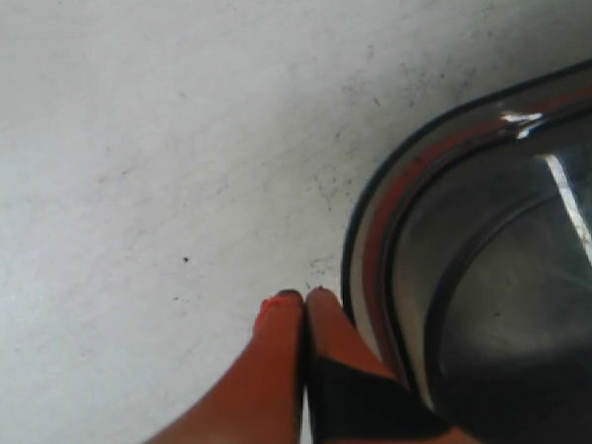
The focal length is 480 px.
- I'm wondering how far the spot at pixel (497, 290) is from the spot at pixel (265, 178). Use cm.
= 9.7
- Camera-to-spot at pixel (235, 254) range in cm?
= 16.5
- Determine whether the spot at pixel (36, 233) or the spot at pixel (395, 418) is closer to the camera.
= spot at pixel (395, 418)
